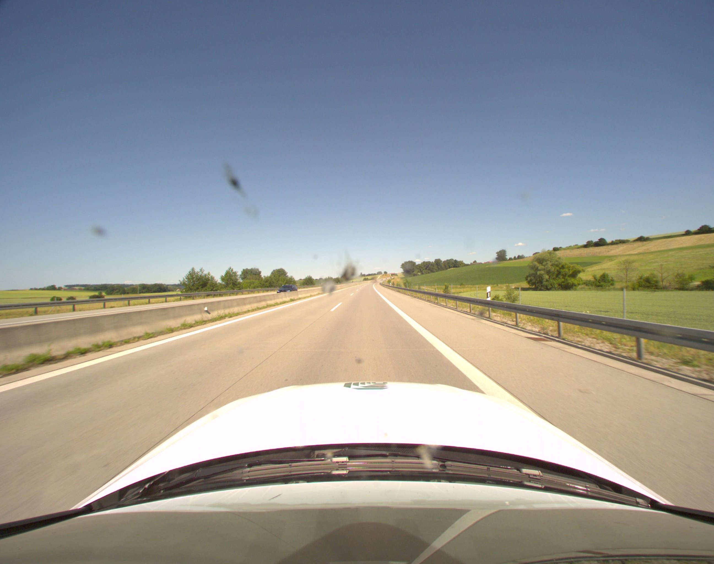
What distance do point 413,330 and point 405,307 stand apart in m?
7.64

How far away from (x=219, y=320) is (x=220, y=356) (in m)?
6.31

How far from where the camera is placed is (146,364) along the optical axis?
516 cm

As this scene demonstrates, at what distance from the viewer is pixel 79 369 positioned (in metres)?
4.93

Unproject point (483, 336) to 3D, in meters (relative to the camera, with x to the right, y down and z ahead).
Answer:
(3.35, 1.52, 7.40)

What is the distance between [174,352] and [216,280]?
132ft

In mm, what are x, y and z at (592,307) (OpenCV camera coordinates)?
(47700, 5527, 55242)

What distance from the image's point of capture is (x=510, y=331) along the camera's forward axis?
8192 millimetres

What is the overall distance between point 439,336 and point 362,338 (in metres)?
2.14

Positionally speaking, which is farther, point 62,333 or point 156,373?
point 62,333

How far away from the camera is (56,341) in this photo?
576 cm

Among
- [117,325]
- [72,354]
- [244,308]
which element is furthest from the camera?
[244,308]

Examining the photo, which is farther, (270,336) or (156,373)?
(270,336)

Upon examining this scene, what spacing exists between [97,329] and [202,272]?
3754 cm

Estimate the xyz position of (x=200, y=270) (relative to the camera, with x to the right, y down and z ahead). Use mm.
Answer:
(-23915, -1461, 39584)

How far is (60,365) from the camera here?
5.27 metres

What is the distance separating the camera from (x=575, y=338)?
675 centimetres

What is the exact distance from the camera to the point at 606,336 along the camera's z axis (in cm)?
688

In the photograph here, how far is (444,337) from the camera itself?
7289mm

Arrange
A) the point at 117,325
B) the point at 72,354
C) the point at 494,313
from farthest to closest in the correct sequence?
the point at 494,313 > the point at 117,325 > the point at 72,354

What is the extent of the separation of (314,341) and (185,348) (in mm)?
3062

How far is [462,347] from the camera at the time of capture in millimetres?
6091

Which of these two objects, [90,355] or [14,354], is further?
[90,355]
